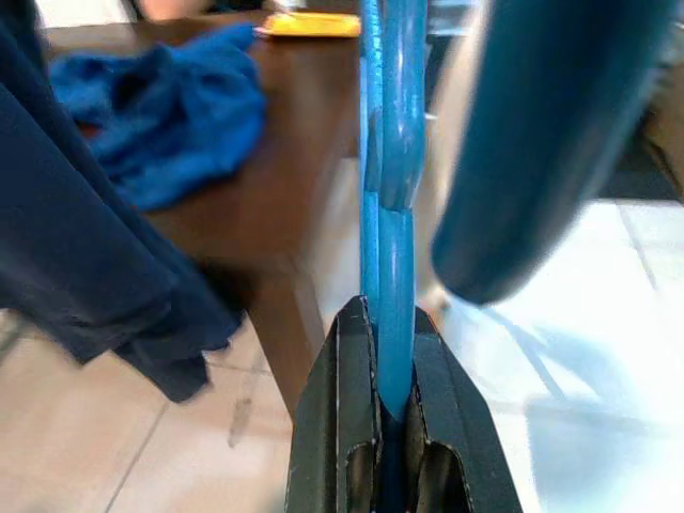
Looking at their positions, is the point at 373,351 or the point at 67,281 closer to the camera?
the point at 373,351

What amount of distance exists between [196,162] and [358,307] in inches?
12.19

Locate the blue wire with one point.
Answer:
(387, 160)

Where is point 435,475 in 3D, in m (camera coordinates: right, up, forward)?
(0.014, -0.034, 0.065)

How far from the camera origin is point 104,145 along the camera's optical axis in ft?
1.200

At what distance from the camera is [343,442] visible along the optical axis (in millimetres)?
63

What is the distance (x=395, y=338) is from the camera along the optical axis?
2.78 inches

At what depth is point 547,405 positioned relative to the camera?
0.929 meters

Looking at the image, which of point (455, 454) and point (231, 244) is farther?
point (231, 244)

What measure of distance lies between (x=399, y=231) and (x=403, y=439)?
0.112 feet

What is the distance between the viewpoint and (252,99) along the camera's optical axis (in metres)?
0.435

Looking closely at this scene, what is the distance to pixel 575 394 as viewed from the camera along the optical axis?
93.8cm

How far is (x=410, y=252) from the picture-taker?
72 mm

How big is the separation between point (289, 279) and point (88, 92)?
33.2cm

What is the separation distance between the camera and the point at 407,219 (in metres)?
0.072

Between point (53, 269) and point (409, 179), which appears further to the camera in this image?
point (53, 269)

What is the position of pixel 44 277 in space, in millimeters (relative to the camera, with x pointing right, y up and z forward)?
(-144, -14, 209)
